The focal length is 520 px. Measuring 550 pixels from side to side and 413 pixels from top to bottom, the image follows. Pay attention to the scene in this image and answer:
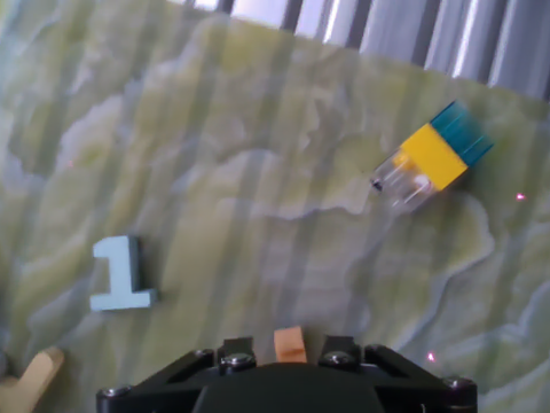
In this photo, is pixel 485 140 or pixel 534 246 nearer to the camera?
pixel 485 140

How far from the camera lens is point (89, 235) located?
31.1cm

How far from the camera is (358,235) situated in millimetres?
304

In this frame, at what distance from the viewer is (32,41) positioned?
314 mm

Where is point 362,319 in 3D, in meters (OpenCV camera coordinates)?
(0.051, 0.066, 0.302)

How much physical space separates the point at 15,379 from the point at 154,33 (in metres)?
0.22

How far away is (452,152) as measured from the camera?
270 mm

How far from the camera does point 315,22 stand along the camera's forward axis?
308 mm

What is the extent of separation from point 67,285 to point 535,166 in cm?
28.4

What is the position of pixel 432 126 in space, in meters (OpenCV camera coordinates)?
(0.084, -0.043, 0.273)

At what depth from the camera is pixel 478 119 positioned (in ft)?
0.99

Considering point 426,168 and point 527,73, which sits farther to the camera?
point 527,73

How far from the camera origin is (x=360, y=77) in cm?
30.5

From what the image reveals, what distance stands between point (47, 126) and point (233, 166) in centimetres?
11.2

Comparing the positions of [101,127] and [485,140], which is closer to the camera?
[485,140]

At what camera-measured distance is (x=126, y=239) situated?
0.29 meters

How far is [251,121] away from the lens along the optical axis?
30.8 centimetres

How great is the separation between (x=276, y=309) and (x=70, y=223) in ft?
0.43

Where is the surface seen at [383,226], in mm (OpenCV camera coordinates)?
(64, 12, 303)

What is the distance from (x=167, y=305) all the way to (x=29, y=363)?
87 mm

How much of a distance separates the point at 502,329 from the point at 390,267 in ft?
0.24
